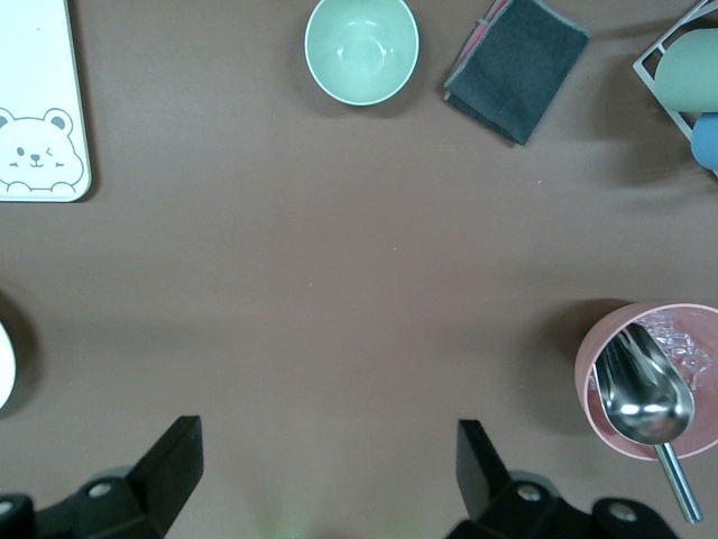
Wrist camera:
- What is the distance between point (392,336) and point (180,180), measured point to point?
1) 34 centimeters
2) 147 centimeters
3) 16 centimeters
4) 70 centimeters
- 1) 34 centimeters
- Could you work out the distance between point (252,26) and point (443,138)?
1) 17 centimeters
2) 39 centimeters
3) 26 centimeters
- 3) 26 centimeters
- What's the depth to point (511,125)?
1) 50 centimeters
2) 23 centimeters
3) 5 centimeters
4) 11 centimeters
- 1) 50 centimeters
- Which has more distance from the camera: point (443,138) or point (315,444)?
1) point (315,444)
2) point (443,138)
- 1) point (315,444)
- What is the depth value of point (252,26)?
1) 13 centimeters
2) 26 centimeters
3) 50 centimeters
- 3) 50 centimeters
